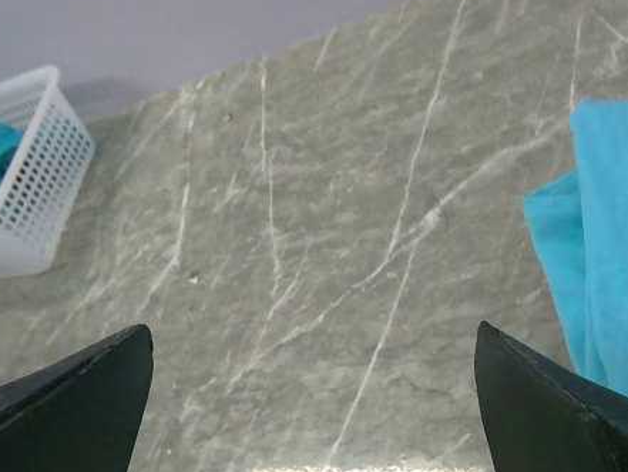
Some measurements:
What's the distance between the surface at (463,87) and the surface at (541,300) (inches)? 8.4in
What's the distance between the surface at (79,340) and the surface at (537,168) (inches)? 18.3in
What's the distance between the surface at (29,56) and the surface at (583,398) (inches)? 30.7in
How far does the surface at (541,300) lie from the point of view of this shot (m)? 0.363m
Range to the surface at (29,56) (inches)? 28.1in
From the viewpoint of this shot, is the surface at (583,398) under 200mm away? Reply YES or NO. YES
